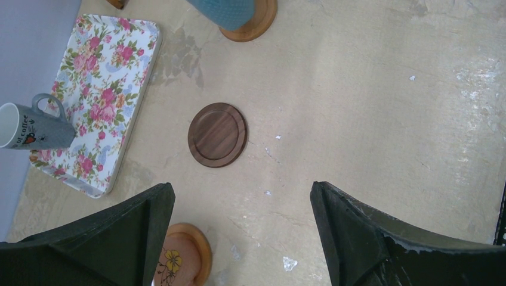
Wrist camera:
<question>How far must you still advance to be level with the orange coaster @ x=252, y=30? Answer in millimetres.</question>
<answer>276 millimetres.</answer>
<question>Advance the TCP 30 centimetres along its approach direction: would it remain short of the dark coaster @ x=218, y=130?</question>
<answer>No.</answer>
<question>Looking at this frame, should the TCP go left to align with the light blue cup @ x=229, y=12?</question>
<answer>Yes.</answer>
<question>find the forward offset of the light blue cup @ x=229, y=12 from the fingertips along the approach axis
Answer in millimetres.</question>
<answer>223 millimetres.</answer>
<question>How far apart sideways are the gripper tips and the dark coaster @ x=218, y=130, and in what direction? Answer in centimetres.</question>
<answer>Left by 4.4 centimetres.</answer>
